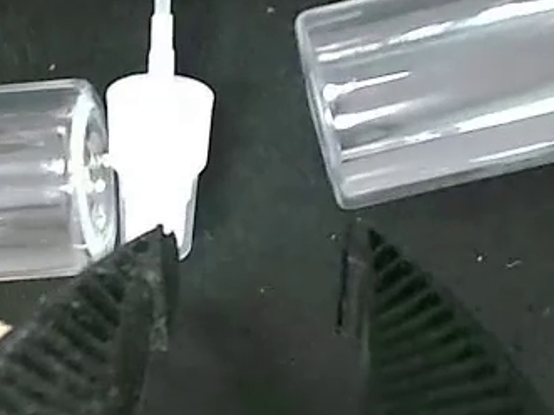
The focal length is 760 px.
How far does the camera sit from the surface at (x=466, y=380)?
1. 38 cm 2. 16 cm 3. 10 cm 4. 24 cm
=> 3
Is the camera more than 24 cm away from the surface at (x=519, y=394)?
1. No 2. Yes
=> 1
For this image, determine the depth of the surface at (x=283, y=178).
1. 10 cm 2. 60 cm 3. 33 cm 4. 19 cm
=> 4
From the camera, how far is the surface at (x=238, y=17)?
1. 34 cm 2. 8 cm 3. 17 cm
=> 3
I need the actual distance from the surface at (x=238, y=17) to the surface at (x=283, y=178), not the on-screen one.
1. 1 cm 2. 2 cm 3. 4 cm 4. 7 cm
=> 3
